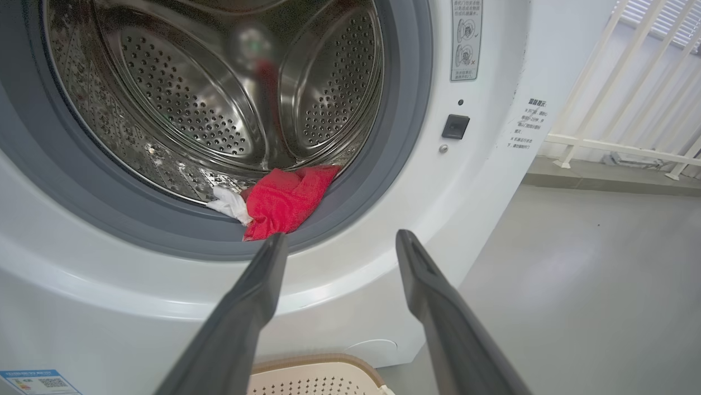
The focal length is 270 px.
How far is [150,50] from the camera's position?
0.49 metres

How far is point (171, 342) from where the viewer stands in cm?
31.8

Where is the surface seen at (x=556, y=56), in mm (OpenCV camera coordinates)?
(175, -120, 228)

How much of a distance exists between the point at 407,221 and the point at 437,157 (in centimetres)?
8.2

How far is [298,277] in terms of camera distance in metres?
0.33

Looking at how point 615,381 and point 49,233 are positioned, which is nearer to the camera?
point 49,233

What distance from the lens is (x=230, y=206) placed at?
1.082 ft

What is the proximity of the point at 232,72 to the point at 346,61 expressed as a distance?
0.731 feet

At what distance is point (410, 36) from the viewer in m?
0.21

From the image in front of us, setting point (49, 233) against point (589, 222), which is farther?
point (589, 222)

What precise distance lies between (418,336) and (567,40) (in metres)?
0.44

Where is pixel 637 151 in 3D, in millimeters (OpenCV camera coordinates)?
(1813, -296, 1632)

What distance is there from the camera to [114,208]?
0.782 feet

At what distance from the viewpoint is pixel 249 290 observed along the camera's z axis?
0.247ft

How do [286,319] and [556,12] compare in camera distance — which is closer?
[556,12]

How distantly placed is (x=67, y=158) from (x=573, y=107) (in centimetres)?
187.9

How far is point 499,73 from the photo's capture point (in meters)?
0.24

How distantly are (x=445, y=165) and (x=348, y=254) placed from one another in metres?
0.15

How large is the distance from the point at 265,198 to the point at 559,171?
5.527 feet

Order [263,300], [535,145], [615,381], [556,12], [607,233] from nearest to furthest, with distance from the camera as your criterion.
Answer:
[263,300]
[556,12]
[535,145]
[615,381]
[607,233]

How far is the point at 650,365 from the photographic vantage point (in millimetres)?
608

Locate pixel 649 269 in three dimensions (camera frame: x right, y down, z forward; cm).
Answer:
(113.8, 26.9, 95.2)

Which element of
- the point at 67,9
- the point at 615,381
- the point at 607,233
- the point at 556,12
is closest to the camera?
the point at 556,12
